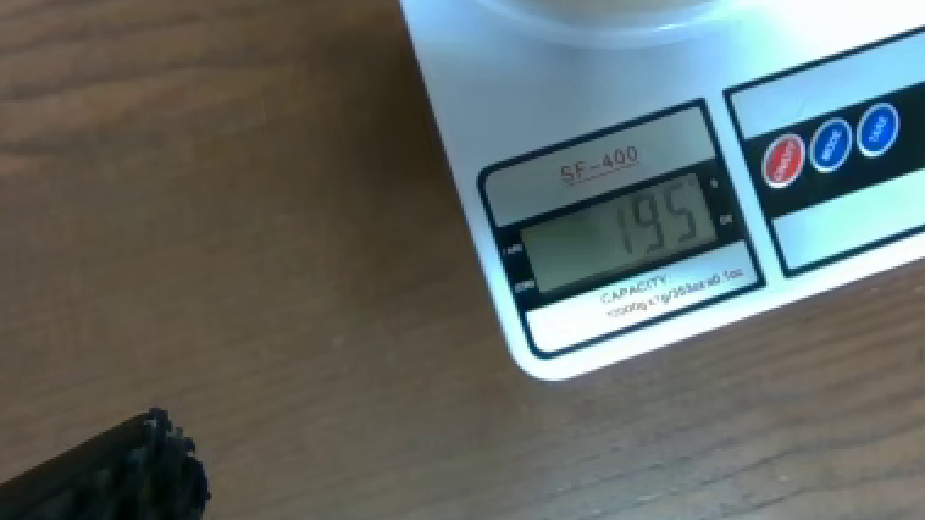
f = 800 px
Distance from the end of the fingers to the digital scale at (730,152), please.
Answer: 5.6 inches.
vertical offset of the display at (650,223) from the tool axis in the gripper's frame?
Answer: Down 1.3 inches.
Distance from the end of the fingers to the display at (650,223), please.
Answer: 5.1 inches.
